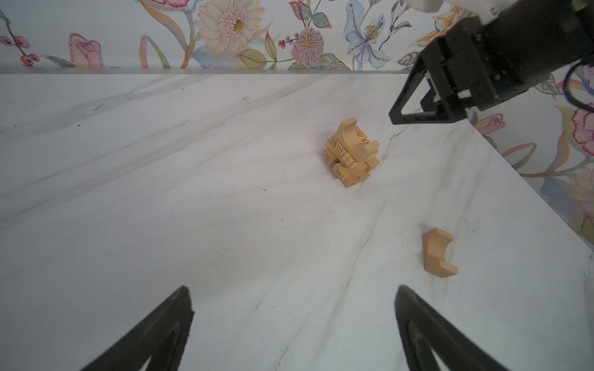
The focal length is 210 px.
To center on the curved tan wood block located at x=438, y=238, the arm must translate right.
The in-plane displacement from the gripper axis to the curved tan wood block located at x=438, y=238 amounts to 229 millimetres right and 135 millimetres down.
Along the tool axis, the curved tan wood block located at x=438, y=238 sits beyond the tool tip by 189 millimetres.
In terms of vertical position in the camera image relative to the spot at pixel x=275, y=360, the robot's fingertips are further up.
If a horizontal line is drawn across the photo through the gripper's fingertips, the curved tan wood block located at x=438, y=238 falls above it.
